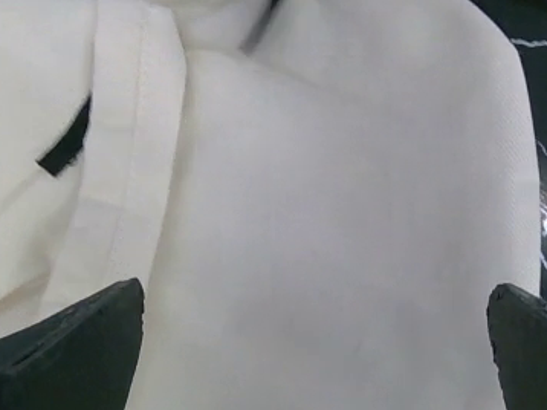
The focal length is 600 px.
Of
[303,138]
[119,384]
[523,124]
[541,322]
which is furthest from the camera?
[303,138]

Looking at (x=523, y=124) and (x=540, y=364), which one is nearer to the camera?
(x=540, y=364)

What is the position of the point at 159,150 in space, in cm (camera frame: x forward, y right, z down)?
(26.3, -4.9, -2.3)

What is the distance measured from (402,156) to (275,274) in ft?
0.24

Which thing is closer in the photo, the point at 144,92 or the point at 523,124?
the point at 523,124

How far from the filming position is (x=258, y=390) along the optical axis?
0.24 m

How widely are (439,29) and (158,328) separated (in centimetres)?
16.2

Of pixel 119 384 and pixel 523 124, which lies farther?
pixel 523 124

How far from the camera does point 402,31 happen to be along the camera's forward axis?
0.736ft

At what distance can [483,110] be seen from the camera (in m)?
0.20

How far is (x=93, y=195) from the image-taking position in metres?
0.26

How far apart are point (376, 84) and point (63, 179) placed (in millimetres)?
139

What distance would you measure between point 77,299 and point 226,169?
0.08 m

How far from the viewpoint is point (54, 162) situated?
0.26m

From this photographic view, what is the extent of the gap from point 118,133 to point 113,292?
0.14 meters

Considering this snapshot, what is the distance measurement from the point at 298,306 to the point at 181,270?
0.172 feet

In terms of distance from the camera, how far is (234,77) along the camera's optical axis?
26.0cm

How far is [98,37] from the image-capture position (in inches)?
10.59

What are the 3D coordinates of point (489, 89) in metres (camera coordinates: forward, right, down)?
(0.196, 0.073, -0.039)

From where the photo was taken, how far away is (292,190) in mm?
256

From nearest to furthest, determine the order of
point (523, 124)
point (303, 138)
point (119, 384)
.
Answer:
point (119, 384)
point (523, 124)
point (303, 138)

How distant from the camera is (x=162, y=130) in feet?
0.87

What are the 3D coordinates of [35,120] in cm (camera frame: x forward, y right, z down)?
(26.7, -10.3, -3.7)
